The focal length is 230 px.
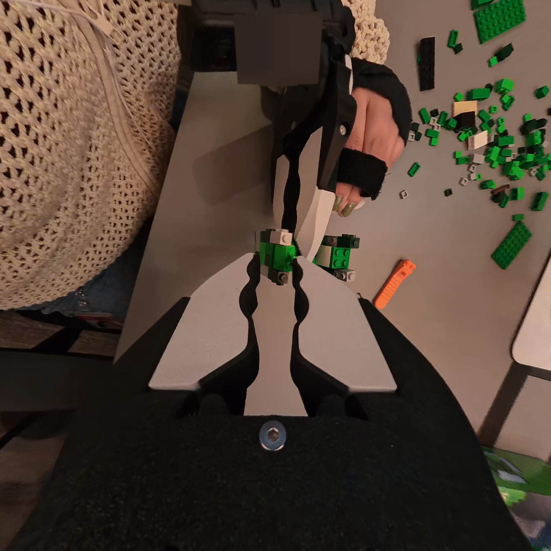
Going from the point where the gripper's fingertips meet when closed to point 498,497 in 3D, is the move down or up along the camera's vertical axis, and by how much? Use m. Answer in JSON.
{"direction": "down", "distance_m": 0.053}

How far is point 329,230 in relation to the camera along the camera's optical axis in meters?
0.281

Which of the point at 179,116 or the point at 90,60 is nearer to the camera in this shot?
the point at 90,60

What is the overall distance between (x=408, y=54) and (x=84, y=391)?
628mm

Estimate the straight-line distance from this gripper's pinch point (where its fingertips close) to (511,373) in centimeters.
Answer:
48.5

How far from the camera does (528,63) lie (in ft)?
0.954

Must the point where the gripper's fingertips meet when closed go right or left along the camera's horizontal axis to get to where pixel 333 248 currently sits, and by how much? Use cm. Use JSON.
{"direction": "right", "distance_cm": 4.3}

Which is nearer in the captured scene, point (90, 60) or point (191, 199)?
point (90, 60)

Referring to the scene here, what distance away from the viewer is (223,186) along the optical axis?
250mm

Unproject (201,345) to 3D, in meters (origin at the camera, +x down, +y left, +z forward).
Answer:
(0.022, 0.023, 0.073)

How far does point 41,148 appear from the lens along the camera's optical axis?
15.8 cm

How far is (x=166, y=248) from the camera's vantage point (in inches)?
9.83

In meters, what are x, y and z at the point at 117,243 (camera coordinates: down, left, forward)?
(-0.042, 0.205, 0.300)

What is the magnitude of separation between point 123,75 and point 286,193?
0.175 meters

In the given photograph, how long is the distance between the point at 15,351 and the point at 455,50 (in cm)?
70.3

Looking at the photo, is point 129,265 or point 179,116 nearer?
point 179,116

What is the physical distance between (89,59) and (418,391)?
0.277 metres

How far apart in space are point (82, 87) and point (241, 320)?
22.2 centimetres

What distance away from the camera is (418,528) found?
1.51 inches

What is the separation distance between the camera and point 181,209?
246 mm

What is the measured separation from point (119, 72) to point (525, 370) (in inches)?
26.32

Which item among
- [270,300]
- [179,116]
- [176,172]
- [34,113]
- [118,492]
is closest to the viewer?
[118,492]

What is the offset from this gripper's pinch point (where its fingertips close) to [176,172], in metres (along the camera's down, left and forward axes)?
(-0.096, 0.102, 0.096)

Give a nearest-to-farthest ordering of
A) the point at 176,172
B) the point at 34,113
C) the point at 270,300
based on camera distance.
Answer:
the point at 34,113 < the point at 176,172 < the point at 270,300

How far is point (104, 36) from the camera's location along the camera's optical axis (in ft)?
0.538

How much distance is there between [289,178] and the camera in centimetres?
19.1

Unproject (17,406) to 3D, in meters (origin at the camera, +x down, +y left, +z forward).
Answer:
(0.196, 0.385, 0.345)
